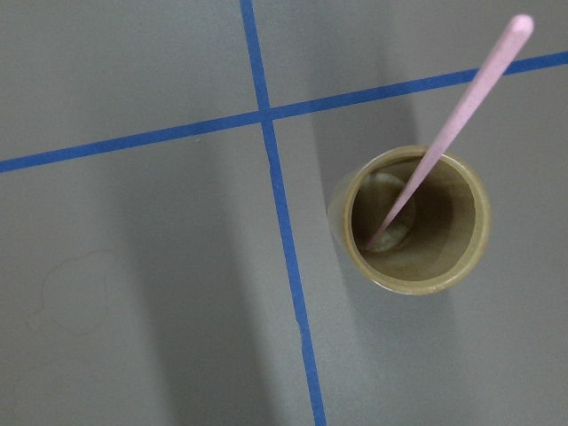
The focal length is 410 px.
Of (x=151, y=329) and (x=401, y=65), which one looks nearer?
(x=401, y=65)

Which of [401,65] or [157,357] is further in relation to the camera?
[157,357]

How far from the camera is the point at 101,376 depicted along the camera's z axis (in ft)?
1.230

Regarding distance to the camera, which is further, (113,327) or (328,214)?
(113,327)

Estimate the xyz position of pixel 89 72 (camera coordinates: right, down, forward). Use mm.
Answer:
(-171, -122, 358)

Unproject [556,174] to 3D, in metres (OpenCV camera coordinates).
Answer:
(0.230, -0.032, 0.347)

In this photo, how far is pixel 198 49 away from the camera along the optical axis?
353 millimetres

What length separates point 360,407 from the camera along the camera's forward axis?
366mm

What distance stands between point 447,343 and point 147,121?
12.87 inches

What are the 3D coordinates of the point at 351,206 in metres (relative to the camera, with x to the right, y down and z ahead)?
(0.037, -0.003, 0.228)

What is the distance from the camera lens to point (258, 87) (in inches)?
13.89

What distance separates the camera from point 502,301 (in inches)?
13.96

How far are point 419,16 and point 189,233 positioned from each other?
0.270m

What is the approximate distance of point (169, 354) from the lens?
37.1 cm

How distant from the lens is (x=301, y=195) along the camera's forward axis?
0.357 metres

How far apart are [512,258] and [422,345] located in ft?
0.353

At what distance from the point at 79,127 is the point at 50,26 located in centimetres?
9.1

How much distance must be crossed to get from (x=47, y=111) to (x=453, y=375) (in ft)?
1.403

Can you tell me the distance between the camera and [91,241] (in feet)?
1.206

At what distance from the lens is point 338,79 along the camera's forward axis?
0.350 m

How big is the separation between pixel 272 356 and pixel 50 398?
0.211 m
